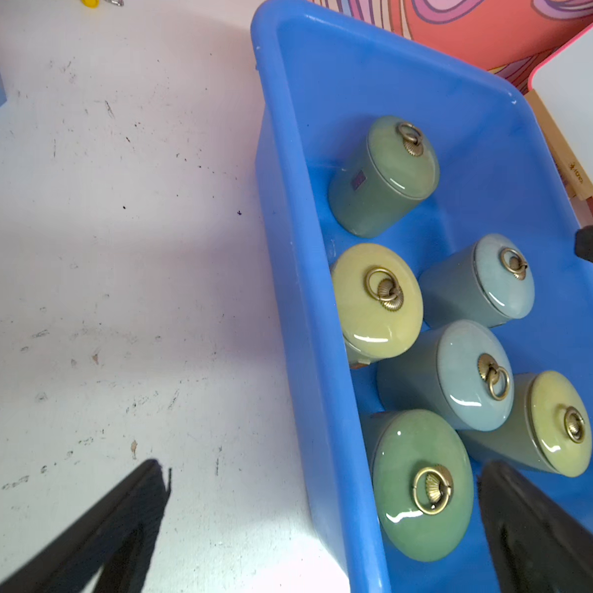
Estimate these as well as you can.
[request] If this photo were mirrored left to right, would the green canister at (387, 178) end up on the right half?
[reply] No
[request] In a selfie-style mirrored version of this photo, is the green canister on the right side?
[reply] No
